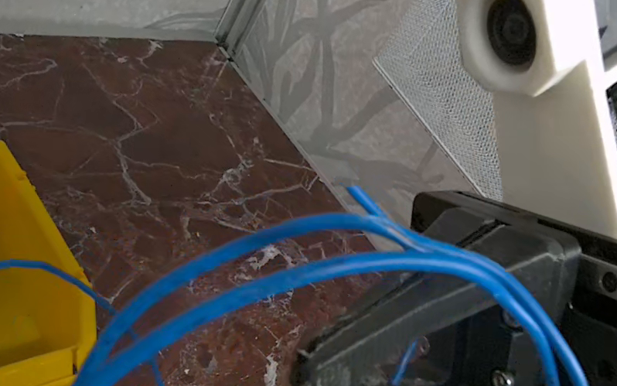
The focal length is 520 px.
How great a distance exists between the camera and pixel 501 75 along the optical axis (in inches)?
5.81

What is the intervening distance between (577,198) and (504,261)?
41 millimetres

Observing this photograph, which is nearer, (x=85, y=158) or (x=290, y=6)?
(x=85, y=158)

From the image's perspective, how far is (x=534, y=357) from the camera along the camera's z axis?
14.5 cm

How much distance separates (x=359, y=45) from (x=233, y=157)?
252mm

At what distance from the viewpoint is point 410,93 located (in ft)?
2.11

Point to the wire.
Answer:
(552, 362)

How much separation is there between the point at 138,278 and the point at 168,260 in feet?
0.13

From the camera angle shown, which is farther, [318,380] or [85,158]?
[85,158]

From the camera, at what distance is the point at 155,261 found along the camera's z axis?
0.57 metres

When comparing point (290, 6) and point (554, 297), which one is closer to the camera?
point (554, 297)

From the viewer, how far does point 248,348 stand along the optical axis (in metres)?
0.55

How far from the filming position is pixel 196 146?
2.344ft

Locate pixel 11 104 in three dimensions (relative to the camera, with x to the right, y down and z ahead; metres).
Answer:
(-0.281, -0.074, 0.614)

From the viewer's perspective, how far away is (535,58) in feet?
0.45

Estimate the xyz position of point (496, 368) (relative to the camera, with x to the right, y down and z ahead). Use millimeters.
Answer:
(58, 50, 147)

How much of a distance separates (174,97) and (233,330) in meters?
0.32

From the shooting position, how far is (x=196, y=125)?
741 millimetres
